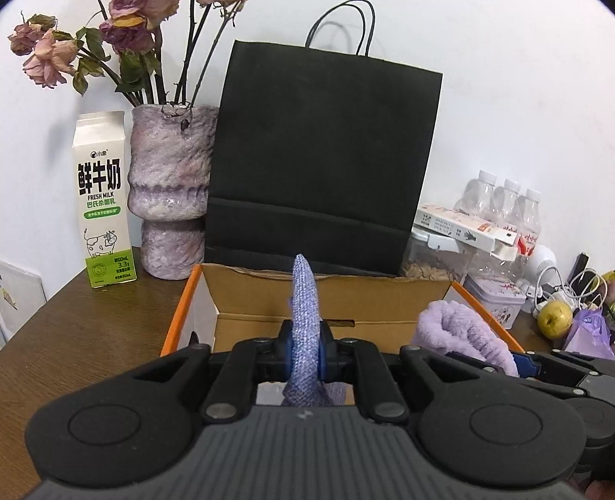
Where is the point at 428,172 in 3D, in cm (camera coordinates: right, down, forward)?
(19.6, -13.6, 41.9)

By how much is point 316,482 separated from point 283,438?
0.045 ft

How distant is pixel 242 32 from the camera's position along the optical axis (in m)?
0.329

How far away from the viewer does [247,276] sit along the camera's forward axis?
306 millimetres

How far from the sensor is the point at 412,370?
7.9cm

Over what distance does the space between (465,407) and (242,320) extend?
0.968 feet

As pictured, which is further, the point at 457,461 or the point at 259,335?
the point at 259,335

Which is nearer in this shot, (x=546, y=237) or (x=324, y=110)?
(x=324, y=110)

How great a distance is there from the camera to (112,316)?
283 millimetres

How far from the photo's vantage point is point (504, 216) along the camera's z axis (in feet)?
1.375

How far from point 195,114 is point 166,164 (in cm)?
6.7

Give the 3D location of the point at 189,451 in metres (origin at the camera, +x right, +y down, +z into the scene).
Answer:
(-0.023, 0.038, 0.043)

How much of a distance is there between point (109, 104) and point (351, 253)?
48.4cm

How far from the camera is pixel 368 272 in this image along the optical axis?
36.1cm

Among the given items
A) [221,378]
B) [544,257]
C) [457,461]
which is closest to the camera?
[457,461]

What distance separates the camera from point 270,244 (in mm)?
353

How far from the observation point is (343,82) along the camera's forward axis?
0.910 ft
